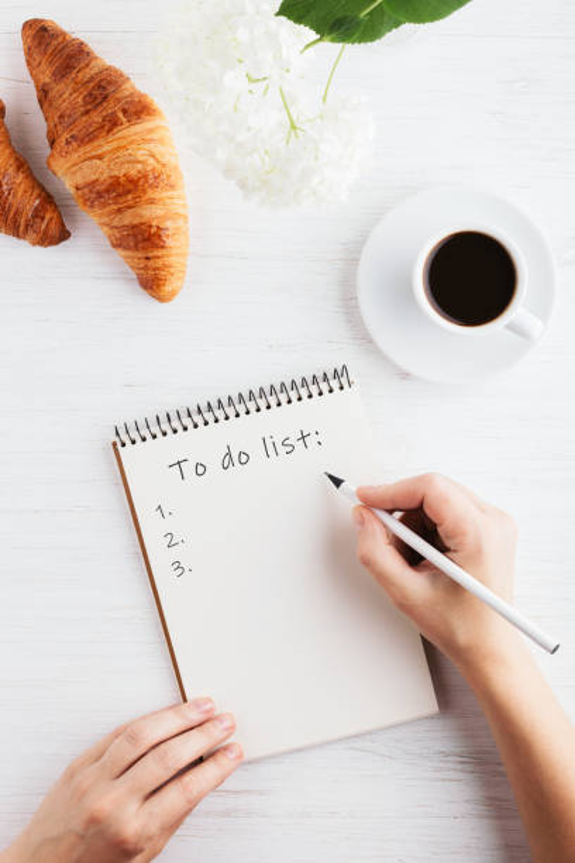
<question>Please determine how far apart the saucer at (400, 299) and the white pen at (450, 568) are.
(A) 28.0cm (B) 46.6cm (C) 16.8cm</question>
<answer>(C)</answer>
<question>Let me know the depth of the saucer.
(A) 214.3cm (B) 60.7cm (C) 114.0cm</question>
<answer>(B)</answer>
<question>Can you tell how far the white cup at (506, 316) is from the camera?
(A) 460.0cm (B) 113.0cm (C) 228.0cm (D) 56.0cm</question>
<answer>(D)</answer>
<question>Depth to the croissant at (113, 154), please.
(A) 57.7cm (B) 34.3cm</question>
<answer>(A)</answer>
<question>depth of the white pen at (450, 568)
(A) 55.5cm (B) 31.5cm (C) 97.5cm (D) 17.9cm</question>
<answer>(A)</answer>
<question>camera to the notebook at (271, 564) distance pls
(A) 128.7cm (B) 29.5cm (C) 61.7cm (D) 14.2cm</question>
<answer>(C)</answer>
